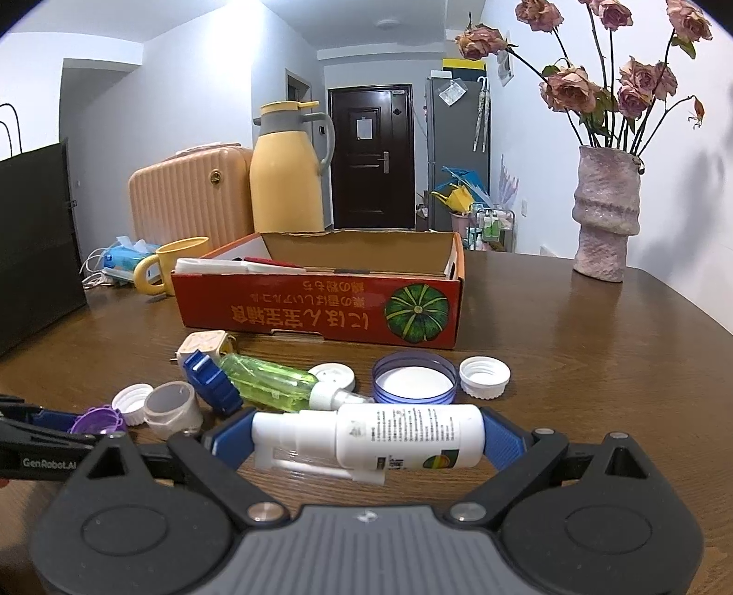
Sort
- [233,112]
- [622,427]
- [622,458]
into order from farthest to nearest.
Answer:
1. [233,112]
2. [622,427]
3. [622,458]

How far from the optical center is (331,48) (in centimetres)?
379.1

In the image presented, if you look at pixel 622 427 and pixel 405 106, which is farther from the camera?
pixel 405 106

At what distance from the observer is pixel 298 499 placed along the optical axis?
0.167 m

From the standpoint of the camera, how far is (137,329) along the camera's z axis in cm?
39.0

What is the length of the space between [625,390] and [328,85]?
5.041m

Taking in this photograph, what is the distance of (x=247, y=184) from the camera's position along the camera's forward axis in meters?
0.619

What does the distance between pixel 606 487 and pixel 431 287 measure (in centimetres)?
25.0

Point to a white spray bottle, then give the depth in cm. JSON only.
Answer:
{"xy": [368, 433], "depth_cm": 11.3}

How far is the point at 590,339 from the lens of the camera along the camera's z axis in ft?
1.071

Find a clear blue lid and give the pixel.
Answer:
[413,377]

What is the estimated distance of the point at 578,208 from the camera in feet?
1.744

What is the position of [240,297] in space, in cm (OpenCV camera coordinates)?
(-13.2, -0.1, 34.6)

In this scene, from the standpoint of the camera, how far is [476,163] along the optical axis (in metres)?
2.788

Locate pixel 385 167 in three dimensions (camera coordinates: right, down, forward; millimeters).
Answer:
(249, -1763, 4448)

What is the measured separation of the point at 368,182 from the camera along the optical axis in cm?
455.7

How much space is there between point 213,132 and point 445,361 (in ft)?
10.171

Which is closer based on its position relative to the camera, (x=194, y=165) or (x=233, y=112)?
(x=194, y=165)

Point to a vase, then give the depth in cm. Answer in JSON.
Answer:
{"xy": [603, 212], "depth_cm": 47.3}

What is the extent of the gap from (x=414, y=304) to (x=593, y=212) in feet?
1.387
